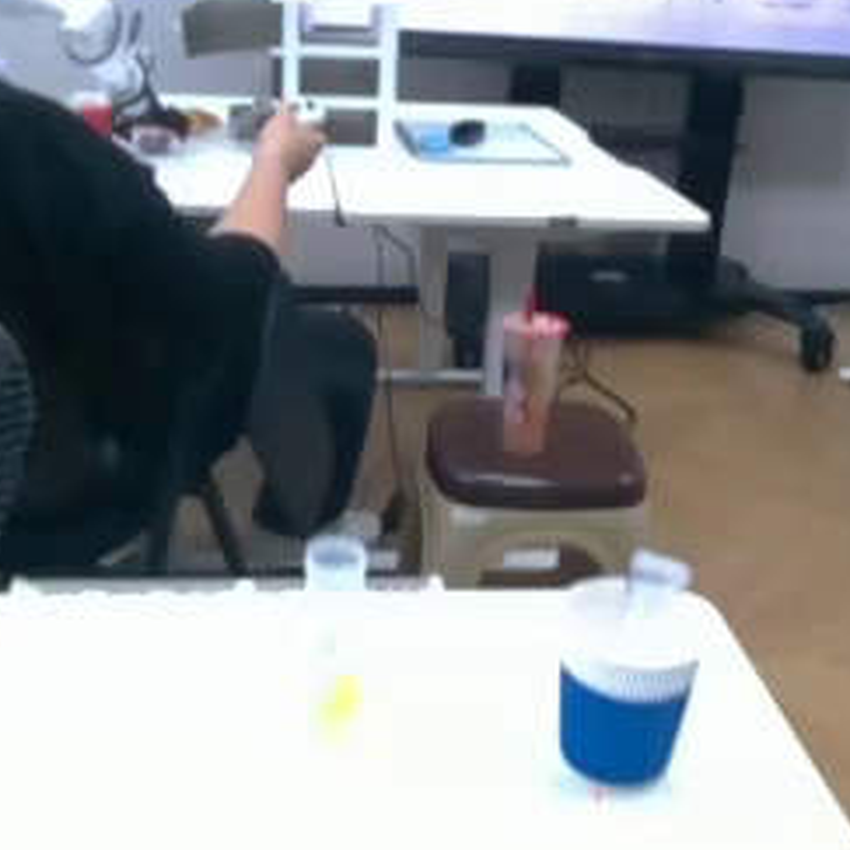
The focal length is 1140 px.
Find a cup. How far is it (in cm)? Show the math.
Position in the image: (536, 334)
Edges: (533, 313), (533, 452)
Apparent span = 452 - 313 = 139 px
Physical span ≈ 18.8 cm
Distance = focal length · physical span / apparent span = 1140 · 18.8 / 139 = 154.2 cm
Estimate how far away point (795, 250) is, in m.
3.643
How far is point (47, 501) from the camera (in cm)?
131.0
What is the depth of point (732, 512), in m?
2.396
